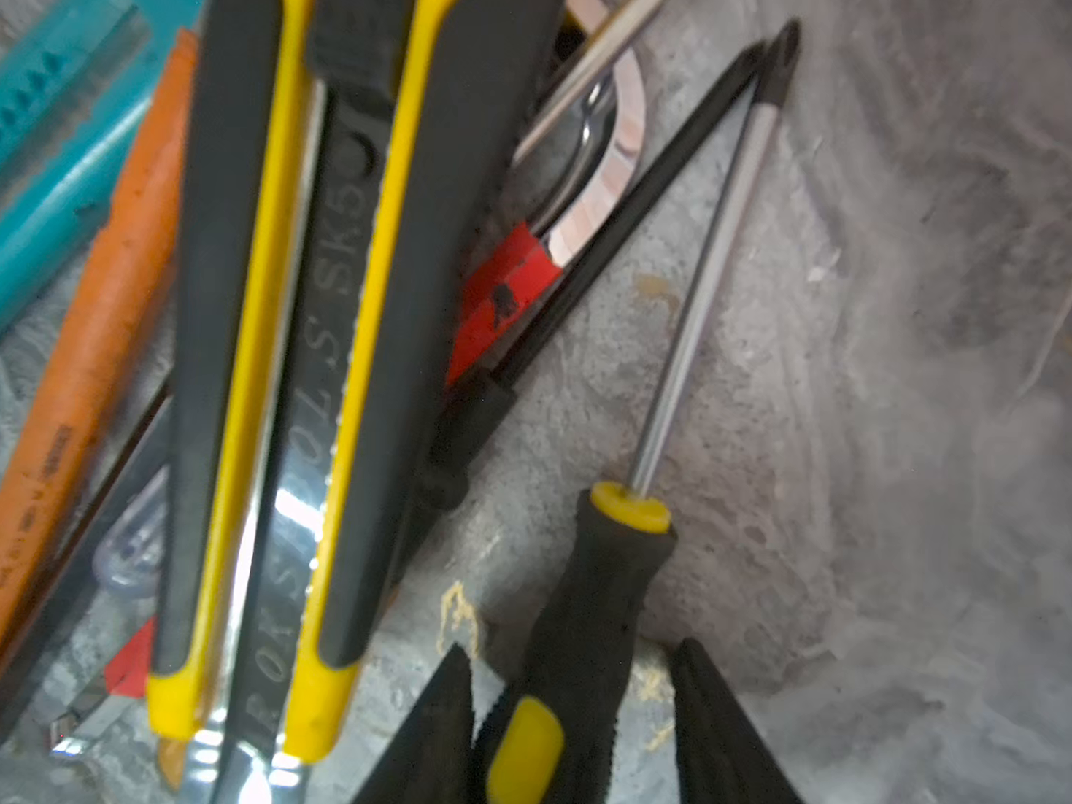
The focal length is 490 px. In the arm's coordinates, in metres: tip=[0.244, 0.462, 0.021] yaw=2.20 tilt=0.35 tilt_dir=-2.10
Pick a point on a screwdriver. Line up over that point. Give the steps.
Screwdriver: at (541, 765)
Where the gripper would land: (557, 673)
Error right in the image ≈ 0.001 m
Error up in the image ≈ 0.001 m
Image right, in the arm's axes = (cos(yaw), sin(yaw)) = (cos(2.20), sin(2.20)) = (-0.589, 0.808)
Image up, in the arm's axes = (-sin(yaw), cos(yaw)) = (-0.808, -0.589)
Move = error right * image right + error up * image up = 0.001 * (-0.589, 0.808) + 0.001 * (-0.808, -0.589) = (-0.001, 0.000) m
Goal = tip + move = (0.244, 0.462) + (-0.001, 0.000) = (0.243, 0.462) m
Distance to move = sqrt((-0.001)^2 + 0.000^2) = 0.001 m
Lined up before moving (within 0.02 m)? 0.001 < 0.02, so yes
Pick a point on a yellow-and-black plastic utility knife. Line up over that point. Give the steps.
Yellow-and-black plastic utility knife: at (371, 72)
Where the gripper would land: (557, 673)
Error right in the image ≈ -0.018 m
Error up in the image ≈ 0.090 m
Image right, in the arm's axes = (cos(yaw), sin(yaw)) = (cos(2.20), sin(2.20)) = (-0.589, 0.808)
Image up, in the arm's axes = (-sin(yaw), cos(yaw)) = (-0.808, -0.589)
Move = error right * image right + error up * image up = -0.018 * (-0.589, 0.808) + 0.090 * (-0.808, -0.589) = (-0.062, -0.068) m
Goal = tip + move = (0.244, 0.462) + (-0.062, -0.068) = (0.182, 0.394) m
Distance to move = sqrt((-0.062)^2 + (-0.068)^2) = 0.092 m
Lined up before moving (within 0.02 m)? 0.092 >= 0.02, so no
